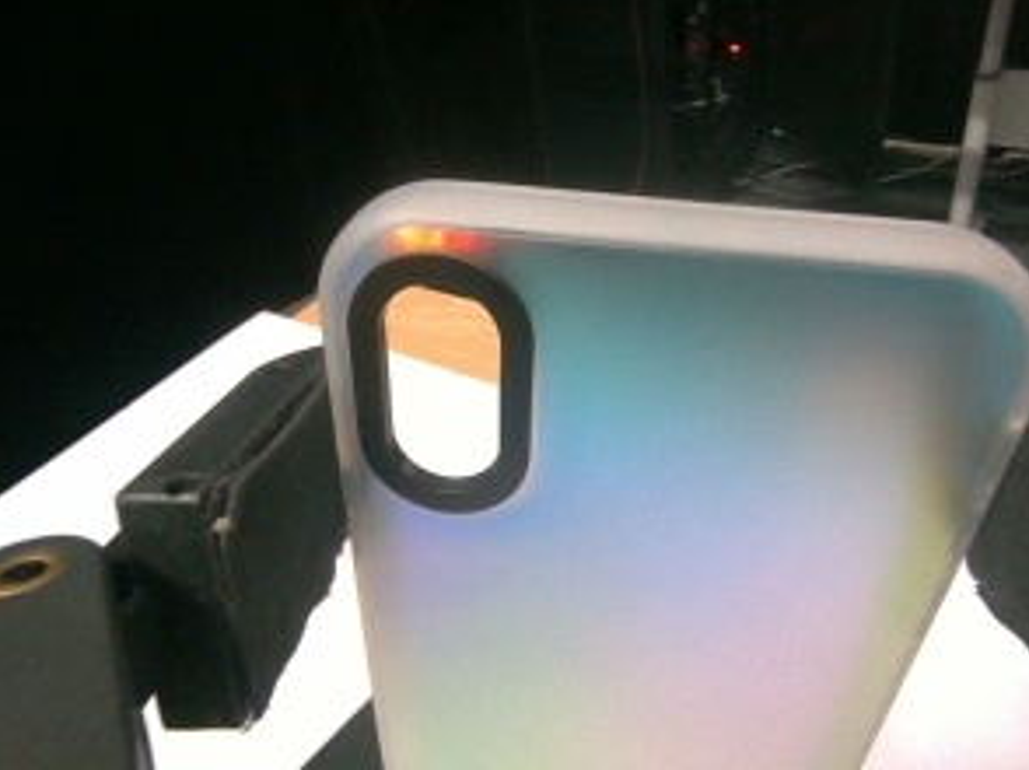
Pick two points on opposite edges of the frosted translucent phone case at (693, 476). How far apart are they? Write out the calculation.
True size ≈ 6.7 cm
Edges: (344, 476), (999, 476)
Apparent size = 999 - 344 = 655 px
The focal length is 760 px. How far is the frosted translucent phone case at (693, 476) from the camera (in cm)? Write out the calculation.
Depth = focal length × true size / apparent size = 760 × 6.7 / 655 = 7.8 cm
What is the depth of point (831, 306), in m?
0.068
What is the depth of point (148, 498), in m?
0.063
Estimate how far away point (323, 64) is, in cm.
143.1
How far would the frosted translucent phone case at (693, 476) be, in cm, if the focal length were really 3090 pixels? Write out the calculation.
Depth = focal length × true size / apparent size = 3090 × 6.7 / 655 = 31.6 cm
